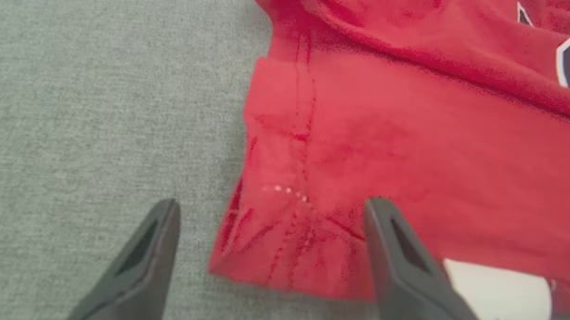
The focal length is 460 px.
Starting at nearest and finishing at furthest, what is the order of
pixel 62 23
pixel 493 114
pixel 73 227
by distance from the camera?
pixel 73 227
pixel 493 114
pixel 62 23

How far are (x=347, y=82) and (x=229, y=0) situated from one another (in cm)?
10.8

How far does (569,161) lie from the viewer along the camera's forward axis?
16.2cm

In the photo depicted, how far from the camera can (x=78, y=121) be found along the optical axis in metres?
0.153

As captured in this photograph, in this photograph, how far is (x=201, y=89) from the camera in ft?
0.583

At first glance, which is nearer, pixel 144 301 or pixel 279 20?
pixel 144 301

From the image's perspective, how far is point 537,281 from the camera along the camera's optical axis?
11.4cm

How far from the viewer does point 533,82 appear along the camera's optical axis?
18.2 centimetres

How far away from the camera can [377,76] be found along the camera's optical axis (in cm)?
18.0

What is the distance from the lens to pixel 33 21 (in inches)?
7.89

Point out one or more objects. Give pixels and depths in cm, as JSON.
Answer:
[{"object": "jersey", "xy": [509, 151], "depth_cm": 16.1}, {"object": "care label", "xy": [504, 307], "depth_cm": 10.9}]

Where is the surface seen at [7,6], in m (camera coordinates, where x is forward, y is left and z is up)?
(0.208, 0.127, 0.071)

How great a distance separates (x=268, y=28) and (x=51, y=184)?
0.134m

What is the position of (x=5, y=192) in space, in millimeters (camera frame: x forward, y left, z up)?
(127, 80, -9)

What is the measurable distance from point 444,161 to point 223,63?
0.099 meters

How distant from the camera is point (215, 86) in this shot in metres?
0.181

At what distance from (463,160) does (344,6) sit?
0.272 feet

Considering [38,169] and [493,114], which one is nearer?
[38,169]
